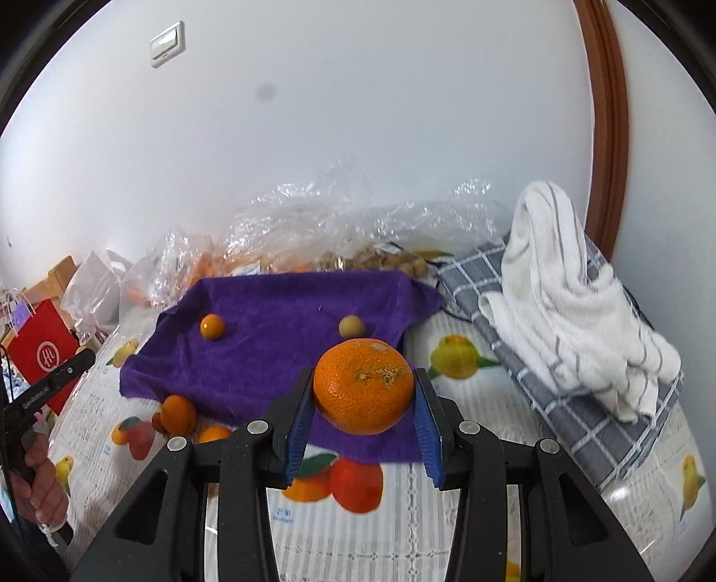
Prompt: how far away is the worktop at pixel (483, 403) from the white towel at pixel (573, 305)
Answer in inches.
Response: 4.7

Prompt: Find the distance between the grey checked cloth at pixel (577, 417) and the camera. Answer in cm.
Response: 16.3

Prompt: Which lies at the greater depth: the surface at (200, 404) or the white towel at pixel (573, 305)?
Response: surface at (200, 404)

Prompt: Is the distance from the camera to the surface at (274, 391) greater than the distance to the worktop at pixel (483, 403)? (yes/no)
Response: Yes

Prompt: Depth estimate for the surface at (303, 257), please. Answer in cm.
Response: 38.6

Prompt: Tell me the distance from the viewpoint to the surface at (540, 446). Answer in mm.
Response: 62

